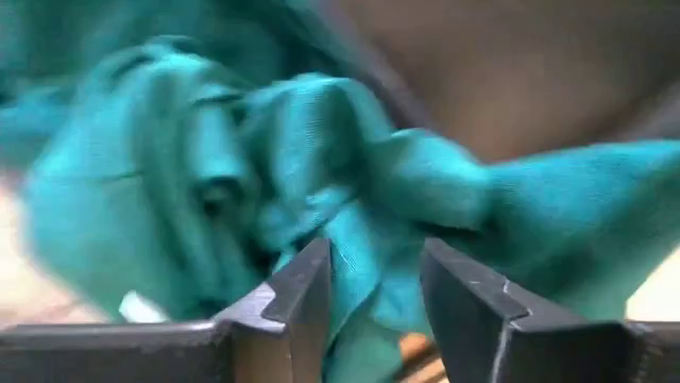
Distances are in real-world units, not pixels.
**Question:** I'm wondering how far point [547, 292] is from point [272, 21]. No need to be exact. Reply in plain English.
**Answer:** 17 centimeters

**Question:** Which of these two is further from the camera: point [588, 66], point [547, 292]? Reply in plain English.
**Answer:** The farther one is point [588, 66].

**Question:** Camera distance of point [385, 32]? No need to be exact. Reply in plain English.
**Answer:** That's 17 centimeters.

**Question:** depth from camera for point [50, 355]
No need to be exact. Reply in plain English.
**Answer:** Roughly 4 centimeters from the viewpoint.

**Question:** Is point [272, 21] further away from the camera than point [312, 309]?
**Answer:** yes

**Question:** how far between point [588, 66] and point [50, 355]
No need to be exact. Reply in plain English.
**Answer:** About 23 centimeters, straight-line.

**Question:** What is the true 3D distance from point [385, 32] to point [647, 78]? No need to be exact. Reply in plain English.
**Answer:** It comes to 14 centimeters.

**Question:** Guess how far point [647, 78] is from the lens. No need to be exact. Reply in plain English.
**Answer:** Its depth is about 18 centimeters.

